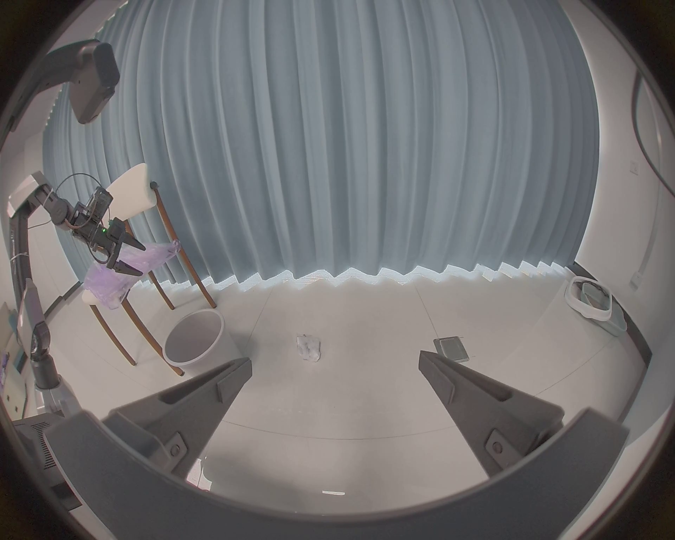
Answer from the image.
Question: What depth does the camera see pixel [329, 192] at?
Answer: 78.2 cm.

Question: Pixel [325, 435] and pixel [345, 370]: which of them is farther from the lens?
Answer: Pixel [345, 370].

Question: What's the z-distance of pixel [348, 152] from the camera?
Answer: 72.0 cm.

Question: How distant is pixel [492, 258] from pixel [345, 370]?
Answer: 115.2 cm.

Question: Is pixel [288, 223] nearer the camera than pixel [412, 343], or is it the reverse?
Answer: Pixel [412, 343].

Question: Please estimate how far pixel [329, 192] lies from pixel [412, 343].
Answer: 73.2 cm.

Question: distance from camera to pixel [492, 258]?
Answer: 99.1 cm.

